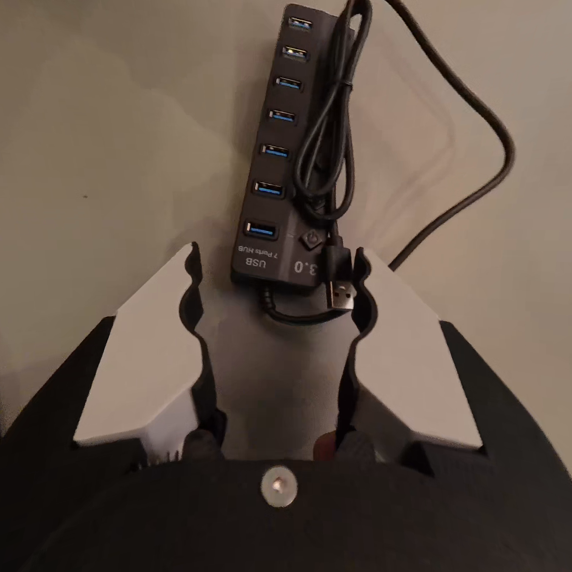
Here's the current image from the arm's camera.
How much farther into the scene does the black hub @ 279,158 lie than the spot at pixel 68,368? 0.079 m.
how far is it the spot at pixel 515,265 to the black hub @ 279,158 0.156 m.
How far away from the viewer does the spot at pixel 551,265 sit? 0.192 m.
